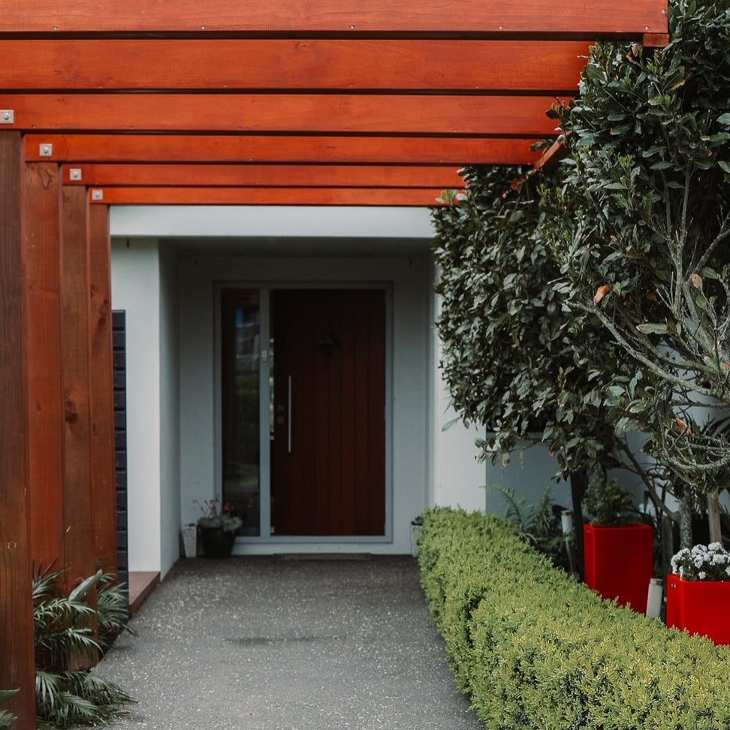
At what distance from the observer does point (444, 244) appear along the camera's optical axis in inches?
332

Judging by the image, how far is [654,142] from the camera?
15.8 ft

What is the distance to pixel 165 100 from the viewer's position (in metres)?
6.16

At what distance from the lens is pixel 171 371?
1188 cm

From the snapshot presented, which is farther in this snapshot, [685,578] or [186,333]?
[186,333]

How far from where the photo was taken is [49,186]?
23.3ft

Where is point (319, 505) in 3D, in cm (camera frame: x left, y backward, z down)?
(44, -1306, 137)

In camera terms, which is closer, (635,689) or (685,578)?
(635,689)

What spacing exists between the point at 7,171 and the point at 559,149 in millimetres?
2443

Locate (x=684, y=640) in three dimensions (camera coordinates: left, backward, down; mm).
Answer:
(-1176, -4863, 1010)

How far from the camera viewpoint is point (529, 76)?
5.32 metres

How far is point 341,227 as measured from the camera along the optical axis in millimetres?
10990

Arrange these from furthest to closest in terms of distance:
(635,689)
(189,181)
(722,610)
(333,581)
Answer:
(333,581)
(189,181)
(722,610)
(635,689)

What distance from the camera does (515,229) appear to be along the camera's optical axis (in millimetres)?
6815

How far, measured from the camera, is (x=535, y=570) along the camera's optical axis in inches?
271

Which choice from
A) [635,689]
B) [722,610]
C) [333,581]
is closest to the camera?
[635,689]

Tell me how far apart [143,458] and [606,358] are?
6107mm

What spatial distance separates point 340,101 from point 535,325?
1.42 m

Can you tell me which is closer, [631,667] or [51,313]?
[631,667]

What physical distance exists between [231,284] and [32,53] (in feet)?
25.3

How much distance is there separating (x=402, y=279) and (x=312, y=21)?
8.55 meters

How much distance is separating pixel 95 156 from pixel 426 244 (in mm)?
5159

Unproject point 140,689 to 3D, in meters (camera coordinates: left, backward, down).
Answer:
(1.22, -7.25, 1.76)
